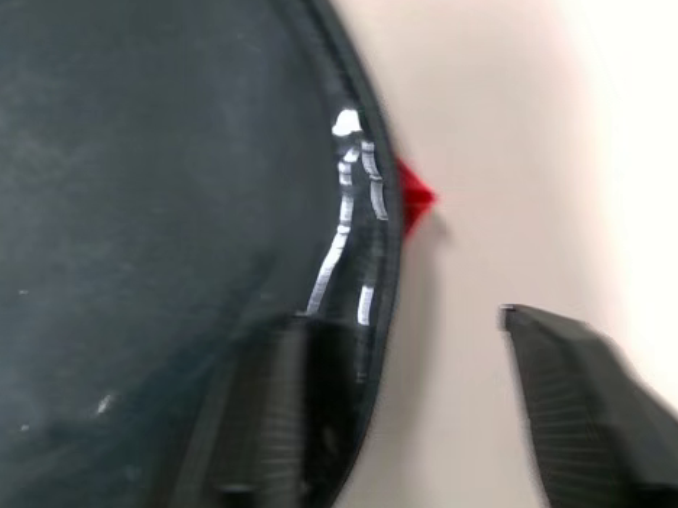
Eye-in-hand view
Between the surface at 42,183 and the surface at 184,436, the one that lies farther from the camera is the surface at 42,183.
The picture puts the surface at 23,41 at a depth of 10.5 cm.
Measured from the camera, the surface at 339,453 is 9.6 cm away.
In this image, the depth of the surface at 147,39 is roughly 10.5 cm.
The depth at the surface at 209,112 is 10.5 cm.
